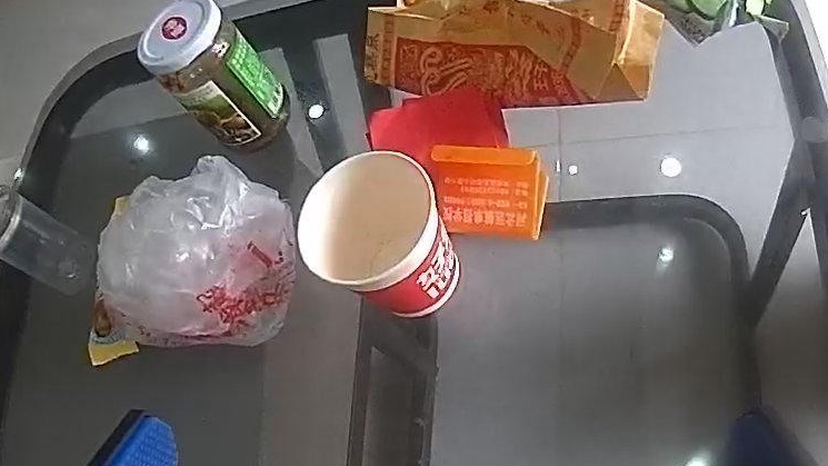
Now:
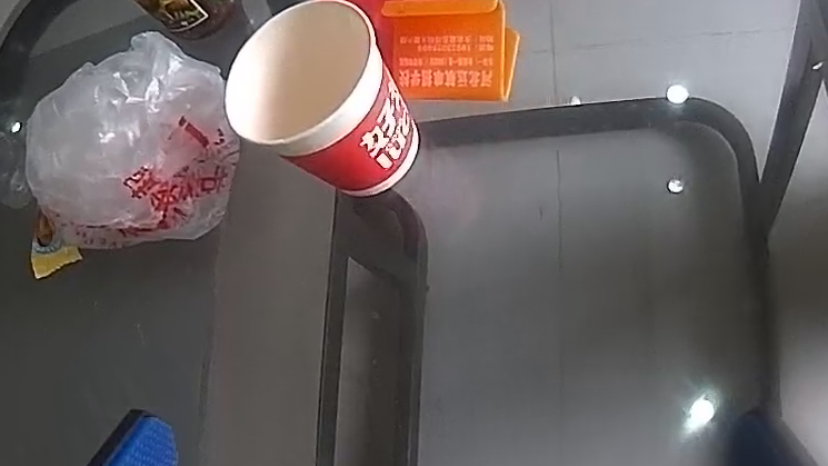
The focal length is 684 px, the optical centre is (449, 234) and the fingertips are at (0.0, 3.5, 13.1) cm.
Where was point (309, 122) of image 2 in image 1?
[379, 268]
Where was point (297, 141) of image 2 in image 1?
[367, 283]
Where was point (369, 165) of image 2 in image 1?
[421, 296]
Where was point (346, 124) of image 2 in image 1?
[408, 268]
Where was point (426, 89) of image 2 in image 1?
[466, 225]
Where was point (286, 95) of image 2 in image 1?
[353, 239]
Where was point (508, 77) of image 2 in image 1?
[538, 216]
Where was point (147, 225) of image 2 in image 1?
[213, 333]
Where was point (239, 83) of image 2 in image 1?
[310, 226]
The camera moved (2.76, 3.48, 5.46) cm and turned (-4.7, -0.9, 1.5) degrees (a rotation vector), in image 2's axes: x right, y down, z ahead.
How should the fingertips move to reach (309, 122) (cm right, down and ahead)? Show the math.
Match in image 1: (379, 268)
Lens distortion: small
With the camera's turn undone = (379, 268) rotated by (4.7, 0.9, -1.5) degrees = (390, 214)
Parallax in y = 214 - 122 = 92 px
Pixels from centre = 214 - 234 = -20 px
Depth = (focal length × move down - pixels from centre × move ahead) / parallax = (684 × 3.48 - (-20) × 5.46) / 92 = (2380.32 - (-109.2)) / 92 = 2489.52 / 92 = 27.1 cm
Right of the camera ≈ -5.7 cm
Down from the camera ≈ -4.6 cm
Offset = (right, down, depth) - fingertips = (-5.7, -4.6, 27.1) - (0.0, 3.5, 13.1) = (-5.7, -8.1, 14.0) cm
Between the fingers? no
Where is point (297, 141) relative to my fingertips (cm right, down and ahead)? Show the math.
Match in image 1: (367, 283)
Lens distortion: small
With the camera's turn undone = (367, 283) rotated by (4.7, 0.9, -1.5) degrees = (379, 229)
Parallax in y = 229 - 141 = 88 px
Pixels from centre = 229 - 234 = -5 px
Depth = (focal length × move down - pixels from centre × move ahead) / parallax = (684 × 3.48 - (-5) × 5.46) / 88 = (2380.32 - (-27.3)) / 88 = 2407.62 / 88 = 27.4 cm
Right of the camera = (x - centre x) × depth / focal length = (297 - 449) × 27.4 / 684 = -6.1 cm
Down from the camera = (y - centre y) × depth / focal length = (141 - 234) × 27.4 / 684 = -3.7 cm
Offset = (right, down, depth) - fingertips = (-6.1, -3.7, 27.4) - (0.0, 3.5, 13.1) = (-6.1, -7.2, 14.3) cm
Between the fingers? no
